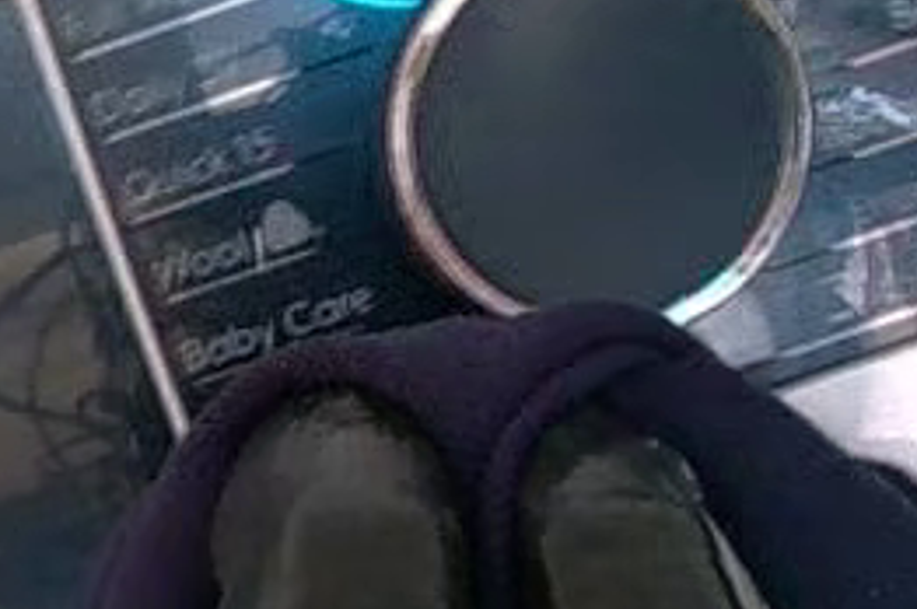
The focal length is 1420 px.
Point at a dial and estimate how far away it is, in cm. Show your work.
Location: (603, 89)
Endpoints: (390, 105), (810, 129)
Span in pixels = sqrt((810 - 390)^2 + (129 - 105)^2) = 421 px
Real span ≈ 5.6 cm
Depth = focal length * real span / span in pixels = 1420 * 5.6 / 421 = 18.9 cm
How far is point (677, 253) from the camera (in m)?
0.190
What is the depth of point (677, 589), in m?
0.067
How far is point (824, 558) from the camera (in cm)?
9.6
